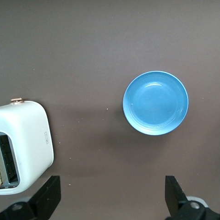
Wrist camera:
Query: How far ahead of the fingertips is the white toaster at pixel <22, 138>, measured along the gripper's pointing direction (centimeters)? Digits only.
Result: 26.7
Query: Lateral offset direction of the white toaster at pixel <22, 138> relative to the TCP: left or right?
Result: left
